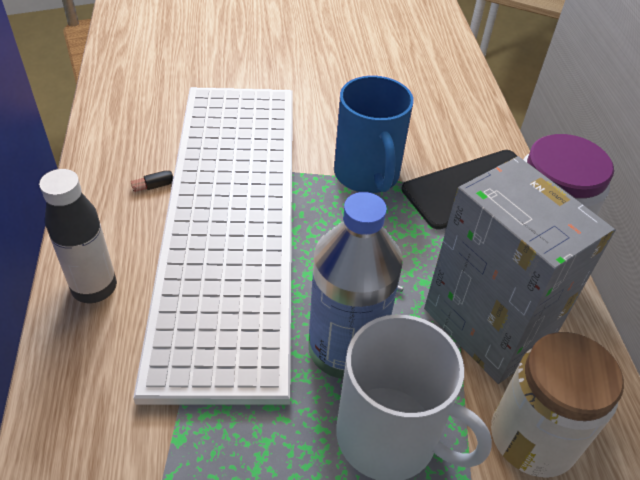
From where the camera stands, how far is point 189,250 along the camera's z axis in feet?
2.14

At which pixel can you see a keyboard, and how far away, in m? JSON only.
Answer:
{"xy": [225, 257], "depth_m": 0.653}

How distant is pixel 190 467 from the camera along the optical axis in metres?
0.53

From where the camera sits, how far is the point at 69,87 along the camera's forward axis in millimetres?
2328

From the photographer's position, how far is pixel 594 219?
502 millimetres

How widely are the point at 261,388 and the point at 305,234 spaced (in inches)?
7.62

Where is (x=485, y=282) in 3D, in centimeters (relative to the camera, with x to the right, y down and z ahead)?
(13.5, 3.5, 54.1)

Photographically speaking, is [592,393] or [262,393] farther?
[262,393]

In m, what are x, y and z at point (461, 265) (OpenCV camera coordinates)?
(0.119, 0.021, 0.559)

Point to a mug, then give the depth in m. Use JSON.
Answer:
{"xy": [405, 383], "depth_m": 0.563}

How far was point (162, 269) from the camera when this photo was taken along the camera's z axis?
639mm

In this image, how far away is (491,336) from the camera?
566 mm

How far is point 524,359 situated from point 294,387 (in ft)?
0.64

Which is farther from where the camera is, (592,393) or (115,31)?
(115,31)

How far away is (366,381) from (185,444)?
157 millimetres

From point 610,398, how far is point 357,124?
0.35 m

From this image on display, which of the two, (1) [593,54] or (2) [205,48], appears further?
(1) [593,54]

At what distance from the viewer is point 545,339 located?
493 mm

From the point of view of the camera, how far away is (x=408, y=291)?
2.144 feet
